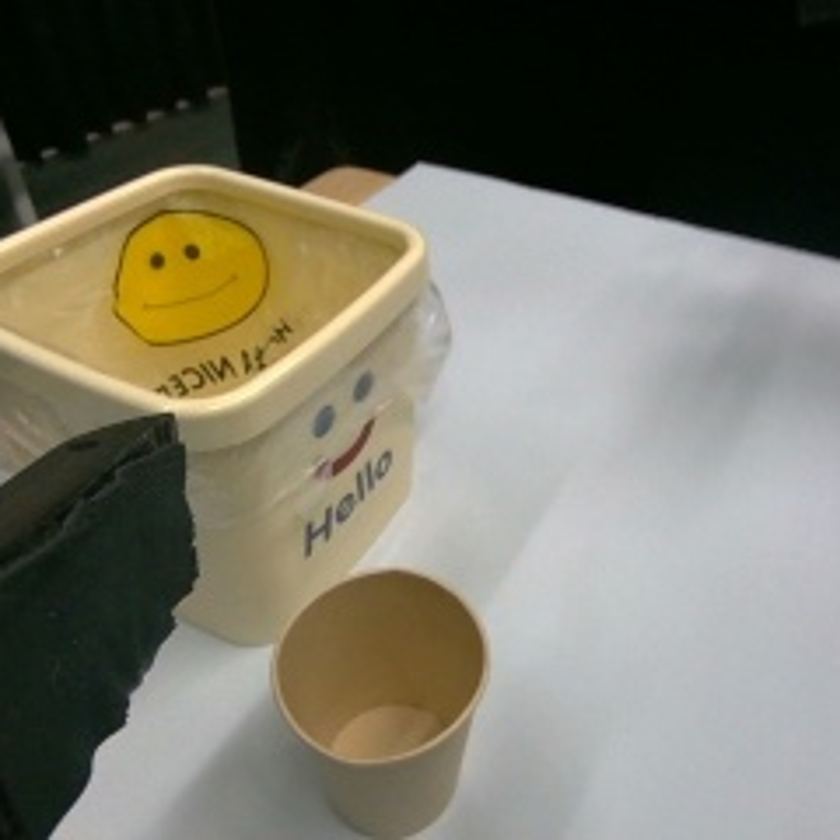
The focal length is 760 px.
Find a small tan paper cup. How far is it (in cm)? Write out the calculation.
Position in the image: (379, 656)
Edges: (339, 587), (449, 798)
Apparent span = √((449 − 339)² + (798 − 587)²) = 238 px
Physical span ≈ 8.7 cm
Distance = focal length × physical span ÷ apparent span = 760 × 8.7 ÷ 238 = 27.8 cm
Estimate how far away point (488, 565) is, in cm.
38.9
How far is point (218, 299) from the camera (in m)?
0.411
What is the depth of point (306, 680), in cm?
28.0
